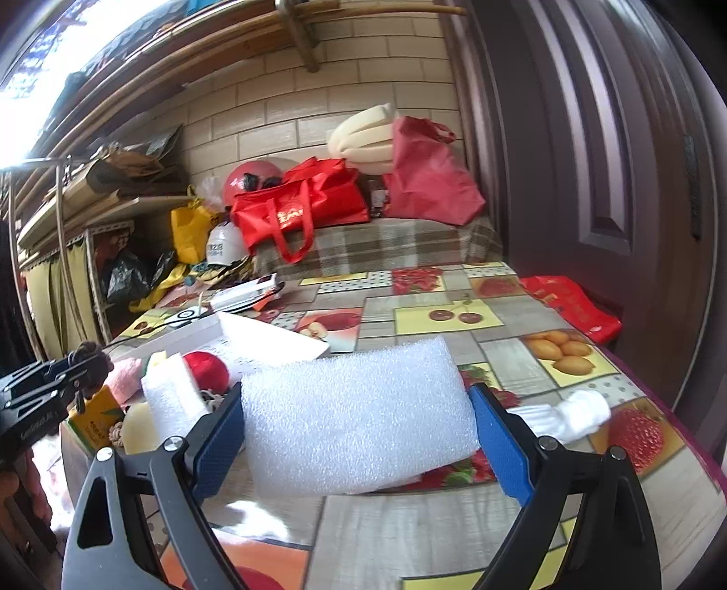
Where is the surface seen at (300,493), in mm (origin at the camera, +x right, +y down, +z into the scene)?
(-22, 67, 83)

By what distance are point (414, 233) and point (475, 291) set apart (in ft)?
0.98

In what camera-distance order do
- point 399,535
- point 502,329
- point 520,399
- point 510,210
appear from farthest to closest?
point 510,210 > point 502,329 > point 520,399 > point 399,535

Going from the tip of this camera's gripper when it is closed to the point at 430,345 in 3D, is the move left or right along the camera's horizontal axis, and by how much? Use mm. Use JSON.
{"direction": "right", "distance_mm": 28}

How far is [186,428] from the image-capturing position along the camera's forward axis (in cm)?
16.6

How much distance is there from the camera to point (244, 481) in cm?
17.4

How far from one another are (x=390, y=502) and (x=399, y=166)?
2.487 feet

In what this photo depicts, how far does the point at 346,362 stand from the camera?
0.11m

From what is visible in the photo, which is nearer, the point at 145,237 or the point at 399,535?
the point at 399,535

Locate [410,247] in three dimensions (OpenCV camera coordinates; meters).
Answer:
(0.137, -0.165, 0.756)

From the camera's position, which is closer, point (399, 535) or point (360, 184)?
point (399, 535)

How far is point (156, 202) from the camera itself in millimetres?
797

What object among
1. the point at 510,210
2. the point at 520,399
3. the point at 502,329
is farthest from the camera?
the point at 510,210

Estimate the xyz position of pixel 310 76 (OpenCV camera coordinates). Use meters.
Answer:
(-0.214, -0.983, 0.876)

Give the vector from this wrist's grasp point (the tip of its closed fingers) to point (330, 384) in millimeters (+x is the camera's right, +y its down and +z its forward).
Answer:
(-13, -7, -26)

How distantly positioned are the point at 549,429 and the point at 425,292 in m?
0.40

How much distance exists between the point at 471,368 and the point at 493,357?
0.04m

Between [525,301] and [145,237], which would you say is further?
[145,237]

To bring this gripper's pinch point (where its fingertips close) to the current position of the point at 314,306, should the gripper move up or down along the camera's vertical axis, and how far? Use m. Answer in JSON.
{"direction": "up", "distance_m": 0.038}

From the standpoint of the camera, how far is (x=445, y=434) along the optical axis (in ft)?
0.31

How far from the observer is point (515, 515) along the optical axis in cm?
12.2

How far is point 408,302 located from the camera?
49.8 cm

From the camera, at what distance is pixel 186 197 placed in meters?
0.94

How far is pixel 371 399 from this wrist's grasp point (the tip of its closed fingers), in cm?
2.9

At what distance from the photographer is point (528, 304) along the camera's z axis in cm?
42.0

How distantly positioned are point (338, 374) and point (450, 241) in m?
0.69

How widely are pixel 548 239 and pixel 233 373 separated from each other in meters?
0.88
